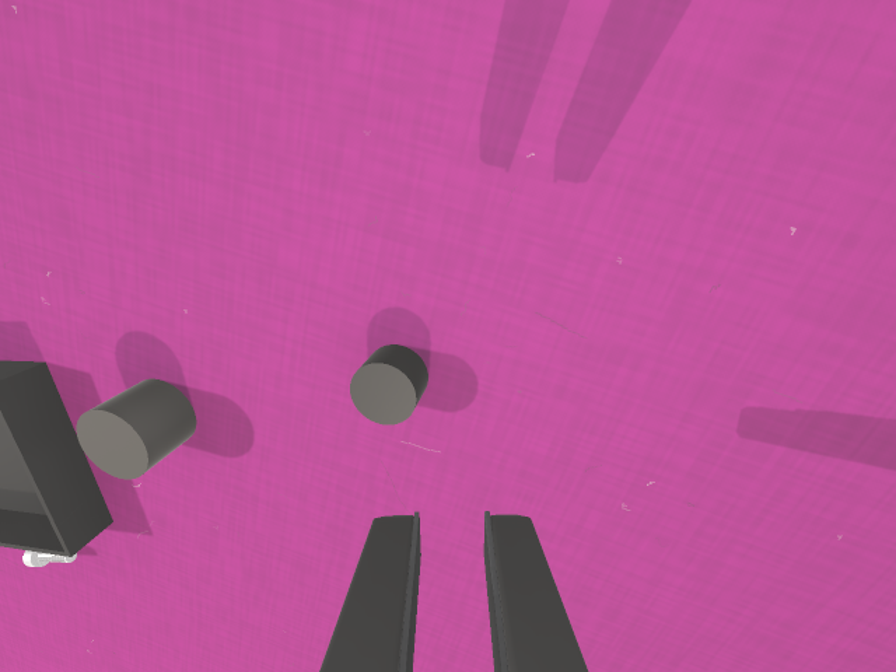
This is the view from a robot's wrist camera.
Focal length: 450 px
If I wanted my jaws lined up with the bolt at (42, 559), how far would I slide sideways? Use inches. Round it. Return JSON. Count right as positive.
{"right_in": -8}

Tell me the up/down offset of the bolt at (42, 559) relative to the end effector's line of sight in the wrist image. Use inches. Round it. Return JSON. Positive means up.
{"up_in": -5}

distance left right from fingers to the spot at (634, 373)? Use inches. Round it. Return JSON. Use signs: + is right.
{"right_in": 2}

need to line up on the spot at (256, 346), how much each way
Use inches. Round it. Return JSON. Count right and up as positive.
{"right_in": -3, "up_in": 0}

